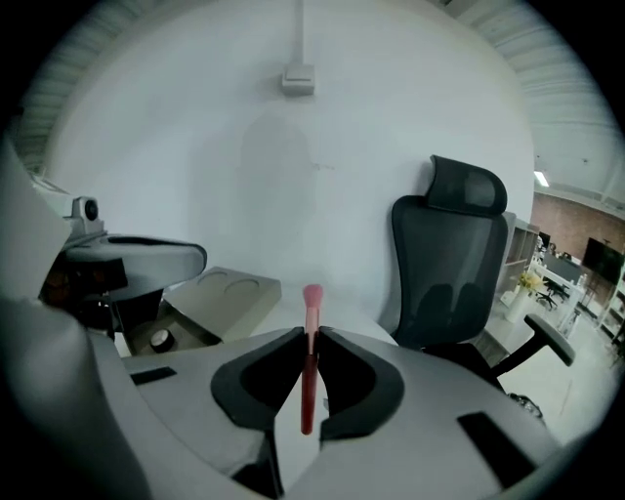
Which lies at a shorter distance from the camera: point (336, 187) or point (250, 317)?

Point (250, 317)

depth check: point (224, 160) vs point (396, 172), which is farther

Point (396, 172)

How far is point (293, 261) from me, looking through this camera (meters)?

Around 0.474 m

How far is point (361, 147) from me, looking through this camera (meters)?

Around 0.376 m

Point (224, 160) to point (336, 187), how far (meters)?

Around 0.344 m

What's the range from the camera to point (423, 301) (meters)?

Around 0.426 m

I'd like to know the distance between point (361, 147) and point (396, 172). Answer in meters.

Around 0.140 m

